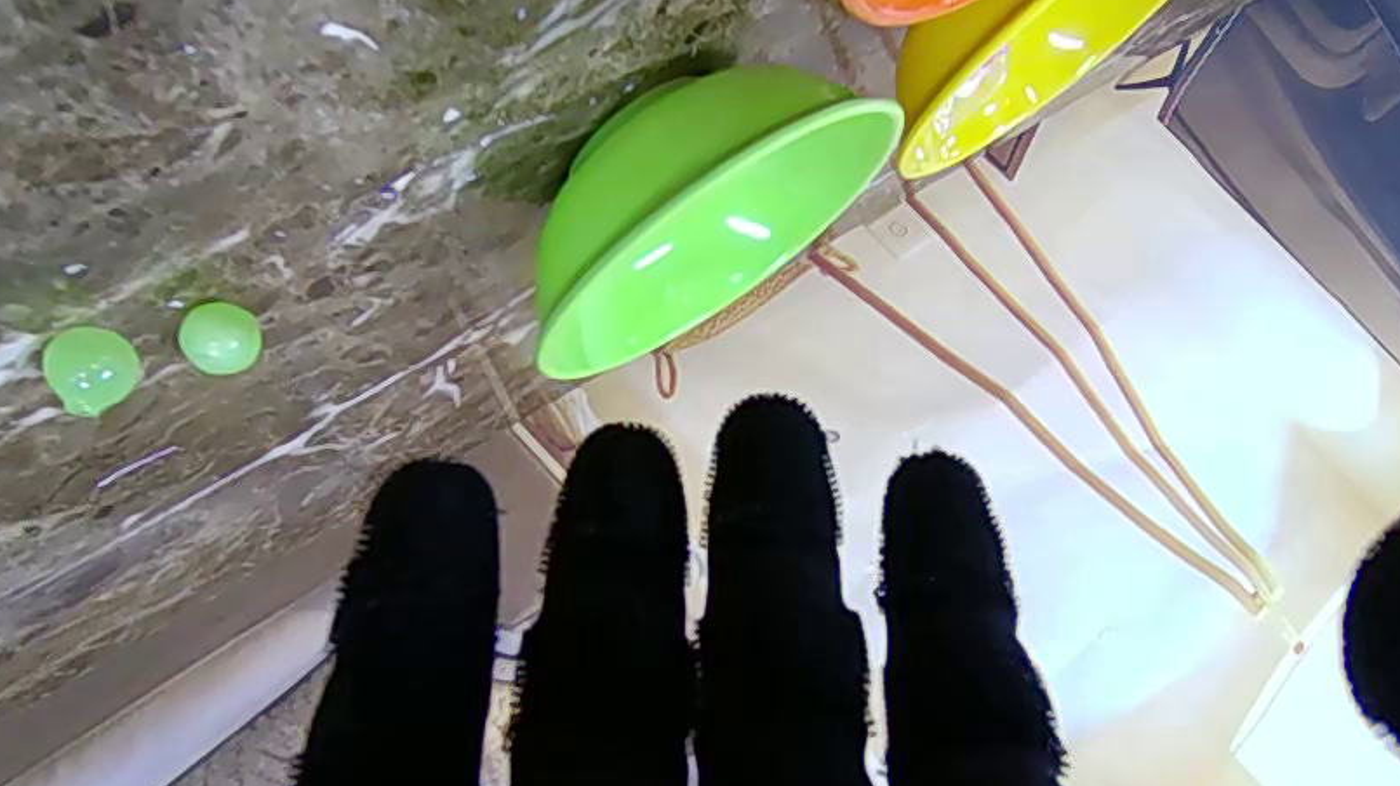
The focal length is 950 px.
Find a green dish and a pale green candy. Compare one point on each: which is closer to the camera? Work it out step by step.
Green dish: at (722, 169), depth ≈ 26.3 cm
Pale green candy: at (89, 360), depth ≈ 22.4 cm
Depths: 22.4 < 26.3
Answer: pale green candy
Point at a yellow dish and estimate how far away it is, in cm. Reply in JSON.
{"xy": [971, 68], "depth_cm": 31.8}
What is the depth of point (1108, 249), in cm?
88.2
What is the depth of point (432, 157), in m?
0.257
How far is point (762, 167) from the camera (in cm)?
32.4
